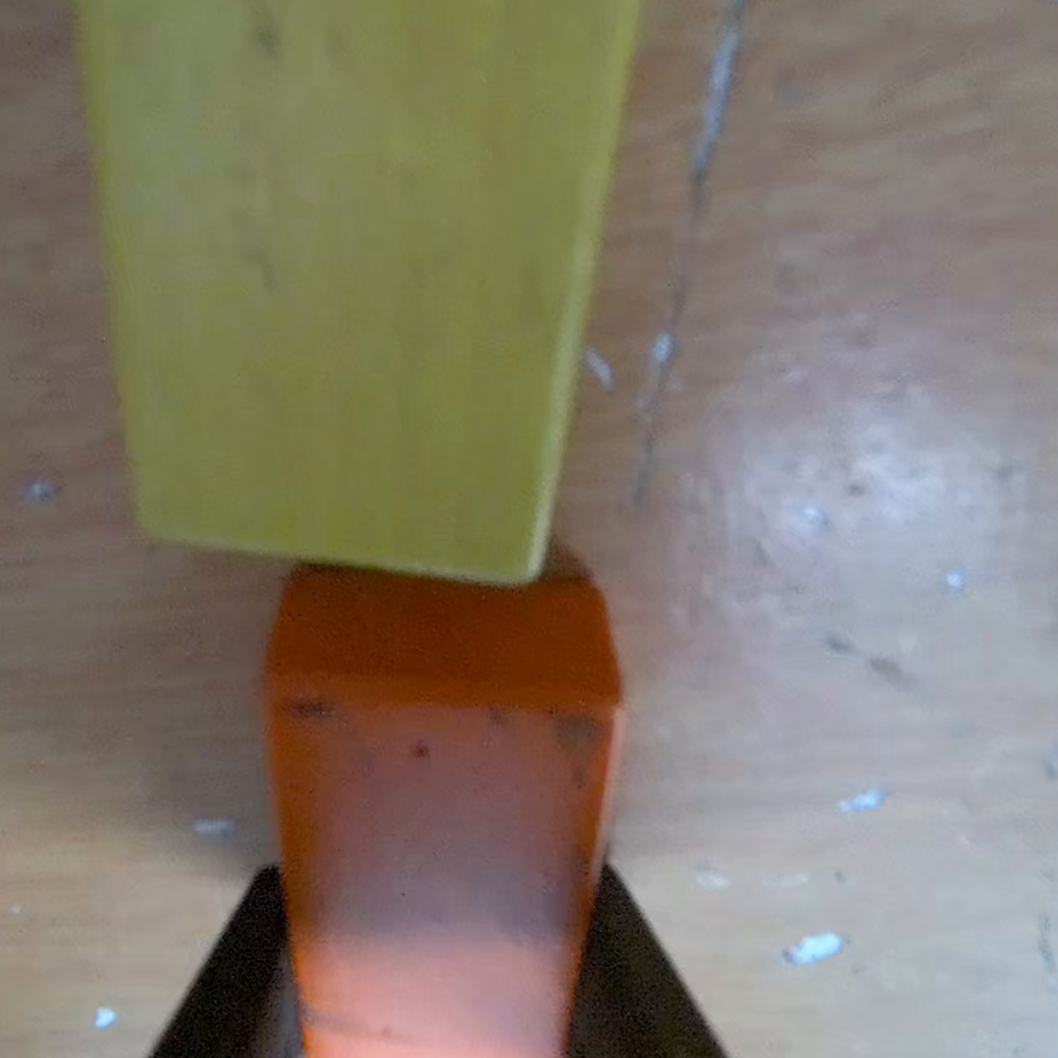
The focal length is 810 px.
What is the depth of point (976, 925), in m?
0.10
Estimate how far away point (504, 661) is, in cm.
6.4
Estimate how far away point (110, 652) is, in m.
0.08
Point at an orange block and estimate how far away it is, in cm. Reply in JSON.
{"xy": [439, 689], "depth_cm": 6.3}
